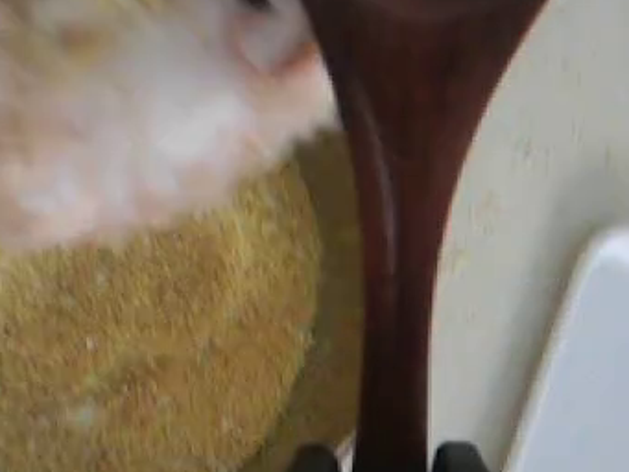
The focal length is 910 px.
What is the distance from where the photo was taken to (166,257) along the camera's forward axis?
0.841 feet

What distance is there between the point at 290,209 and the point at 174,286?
4.4 cm

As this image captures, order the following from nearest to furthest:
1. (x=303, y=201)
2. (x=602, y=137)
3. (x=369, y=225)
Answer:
(x=369, y=225)
(x=303, y=201)
(x=602, y=137)

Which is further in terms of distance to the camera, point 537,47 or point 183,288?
point 537,47

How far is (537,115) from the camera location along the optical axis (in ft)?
1.249

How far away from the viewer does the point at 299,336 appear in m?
0.284

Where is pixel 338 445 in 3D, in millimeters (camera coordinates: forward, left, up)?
(265, -7, -61)

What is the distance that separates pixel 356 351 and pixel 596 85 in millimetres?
193

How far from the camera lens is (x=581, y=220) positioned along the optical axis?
0.404 m

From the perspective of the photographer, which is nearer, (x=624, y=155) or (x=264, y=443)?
(x=264, y=443)

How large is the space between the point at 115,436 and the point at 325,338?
0.237 ft

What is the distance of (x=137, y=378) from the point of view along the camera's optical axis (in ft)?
0.832

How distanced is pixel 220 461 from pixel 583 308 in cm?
21.1

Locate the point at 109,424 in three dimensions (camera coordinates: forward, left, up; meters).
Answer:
(0.247, 0.054, -0.051)

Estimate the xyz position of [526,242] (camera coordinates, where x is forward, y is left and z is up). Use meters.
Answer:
(0.387, -0.092, -0.003)

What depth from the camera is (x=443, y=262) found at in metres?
0.363

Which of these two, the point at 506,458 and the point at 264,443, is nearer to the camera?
the point at 264,443

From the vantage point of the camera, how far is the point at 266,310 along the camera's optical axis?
0.273 metres

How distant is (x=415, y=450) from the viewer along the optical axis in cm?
10.1

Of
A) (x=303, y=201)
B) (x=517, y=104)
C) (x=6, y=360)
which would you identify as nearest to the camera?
(x=6, y=360)

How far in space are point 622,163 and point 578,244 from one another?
0.045 metres

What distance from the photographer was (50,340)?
23.8 cm

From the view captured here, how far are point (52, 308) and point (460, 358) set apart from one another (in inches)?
7.42
